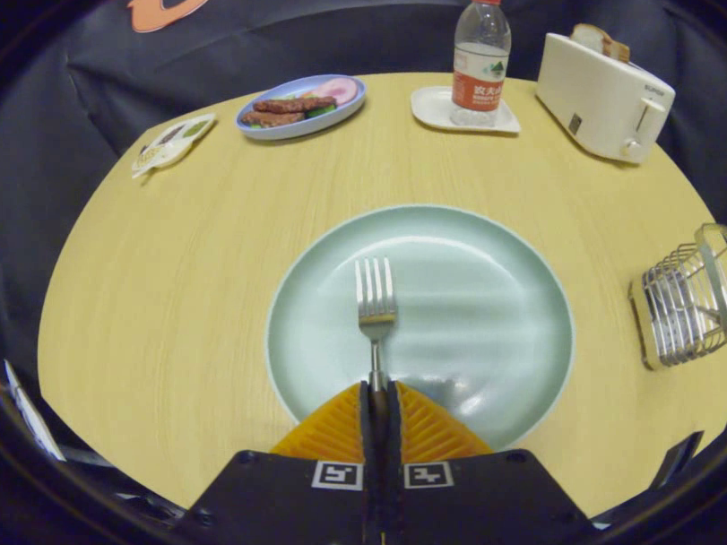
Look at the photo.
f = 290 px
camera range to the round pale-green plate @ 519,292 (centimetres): 18.9
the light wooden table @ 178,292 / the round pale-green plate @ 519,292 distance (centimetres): 30.1
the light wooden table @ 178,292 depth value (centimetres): 24.2
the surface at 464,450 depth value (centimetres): 7.4
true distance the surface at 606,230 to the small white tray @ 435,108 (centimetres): 29.2
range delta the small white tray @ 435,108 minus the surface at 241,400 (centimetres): 15.4
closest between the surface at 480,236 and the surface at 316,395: surface at 316,395
